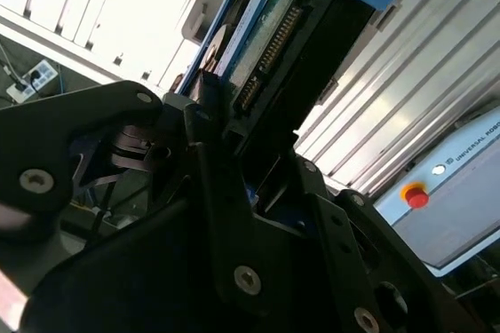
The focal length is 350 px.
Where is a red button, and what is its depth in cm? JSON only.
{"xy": [416, 198], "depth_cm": 50.1}
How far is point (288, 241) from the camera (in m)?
0.09
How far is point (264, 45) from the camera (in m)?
0.12
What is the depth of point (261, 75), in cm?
11.5
